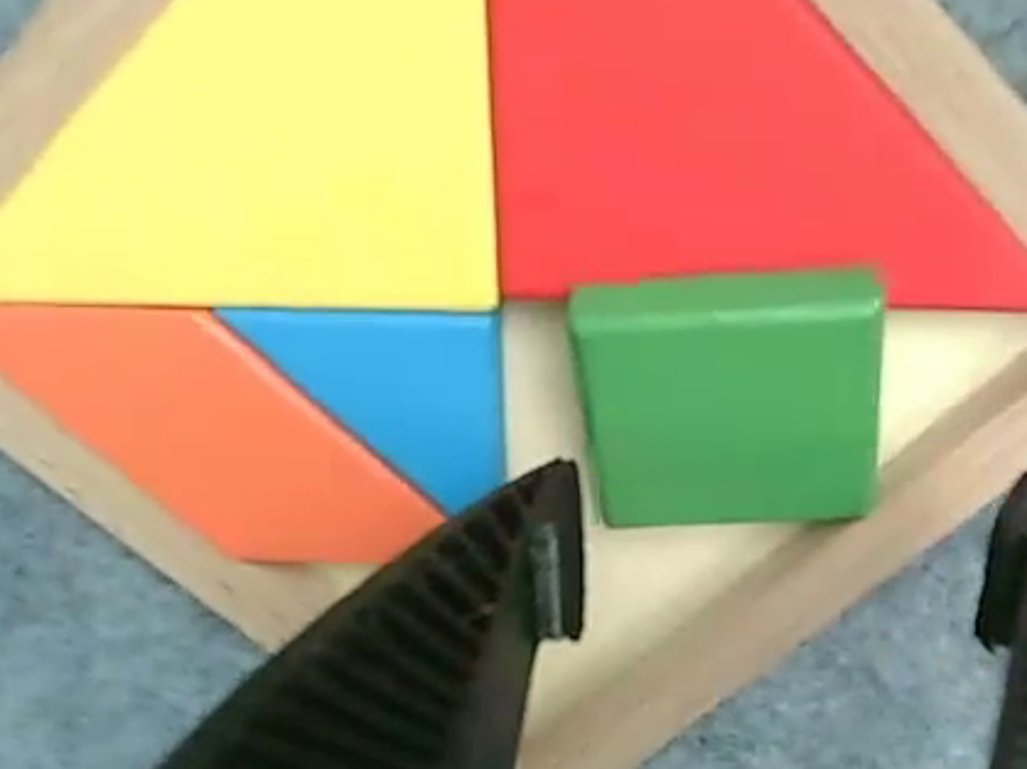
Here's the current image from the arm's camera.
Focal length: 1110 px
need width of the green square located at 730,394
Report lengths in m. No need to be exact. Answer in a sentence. The span of the green square located at 730,394 from edge to edge is 0.04 meters.
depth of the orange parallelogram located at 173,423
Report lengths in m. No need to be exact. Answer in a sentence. Relative to the camera, the orange parallelogram located at 173,423 sits at a depth of 0.14 meters.
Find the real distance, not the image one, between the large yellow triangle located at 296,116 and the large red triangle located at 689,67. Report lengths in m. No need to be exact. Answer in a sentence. Taking depth into account, the large yellow triangle located at 296,116 and the large red triangle located at 689,67 are 0.04 meters apart.
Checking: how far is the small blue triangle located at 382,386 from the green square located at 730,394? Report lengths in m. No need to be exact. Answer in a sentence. A string stretched from the small blue triangle located at 382,386 to the green square located at 730,394 would measure 0.04 meters.
